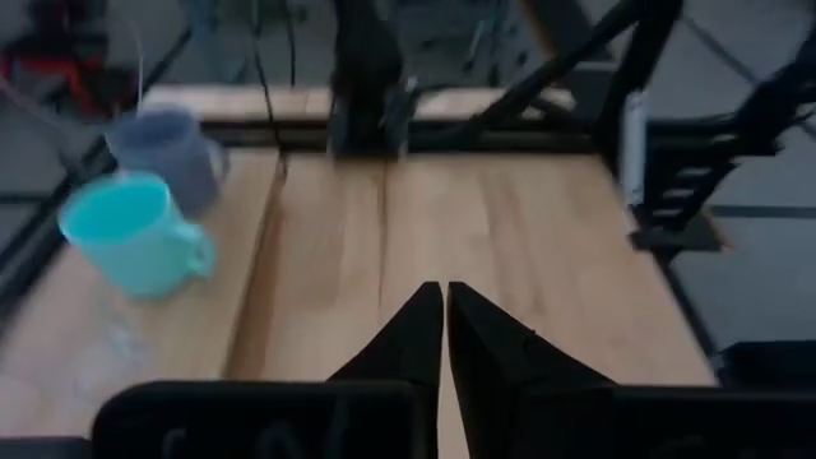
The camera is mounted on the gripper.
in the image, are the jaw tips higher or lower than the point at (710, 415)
In the image, the jaw tips appear higher than the point at (710, 415).
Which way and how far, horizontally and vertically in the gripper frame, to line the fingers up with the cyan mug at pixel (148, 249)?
Aligning the claw with the cyan mug at pixel (148, 249) in the tool frame takes 23.2 cm left and 7.4 cm down.
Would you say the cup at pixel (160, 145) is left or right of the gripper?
That's left.
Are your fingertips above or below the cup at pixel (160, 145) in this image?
The fingertips appear below the cup at pixel (160, 145) in the image.
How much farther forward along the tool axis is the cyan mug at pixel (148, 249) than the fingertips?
About 22.2 cm.
